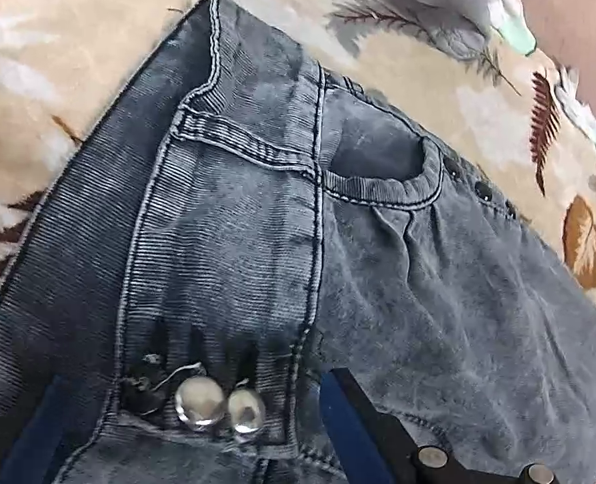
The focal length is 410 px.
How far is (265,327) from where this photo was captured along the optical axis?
13.6 centimetres

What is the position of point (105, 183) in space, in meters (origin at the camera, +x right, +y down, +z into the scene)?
(-0.064, -0.021, 0.127)

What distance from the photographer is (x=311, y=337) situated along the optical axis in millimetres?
143

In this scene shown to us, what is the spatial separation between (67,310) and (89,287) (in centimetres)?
1.0

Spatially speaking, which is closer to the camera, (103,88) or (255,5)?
(103,88)

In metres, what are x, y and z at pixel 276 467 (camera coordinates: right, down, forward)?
(-0.004, 0.076, 0.124)

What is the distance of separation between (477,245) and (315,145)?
0.108 m

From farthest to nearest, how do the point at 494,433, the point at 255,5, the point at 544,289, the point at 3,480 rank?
the point at 544,289
the point at 255,5
the point at 494,433
the point at 3,480

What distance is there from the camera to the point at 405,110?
24.5cm

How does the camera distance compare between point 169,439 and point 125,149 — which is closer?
point 169,439

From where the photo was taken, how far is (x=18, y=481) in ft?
0.191

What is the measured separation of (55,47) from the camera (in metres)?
0.139

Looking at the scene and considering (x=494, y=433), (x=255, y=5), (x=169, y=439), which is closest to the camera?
(x=169, y=439)

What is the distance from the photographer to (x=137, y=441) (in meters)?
0.102

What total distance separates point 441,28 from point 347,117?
7.21 inches

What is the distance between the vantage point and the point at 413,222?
189 mm

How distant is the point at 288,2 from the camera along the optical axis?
224 millimetres

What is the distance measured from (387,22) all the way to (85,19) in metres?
0.211

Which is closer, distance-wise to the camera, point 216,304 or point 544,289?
point 216,304

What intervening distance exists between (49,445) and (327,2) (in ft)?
0.921

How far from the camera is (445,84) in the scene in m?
0.283

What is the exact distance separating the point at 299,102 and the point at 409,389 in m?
0.132

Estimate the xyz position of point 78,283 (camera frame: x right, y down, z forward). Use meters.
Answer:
(-0.068, 0.013, 0.115)
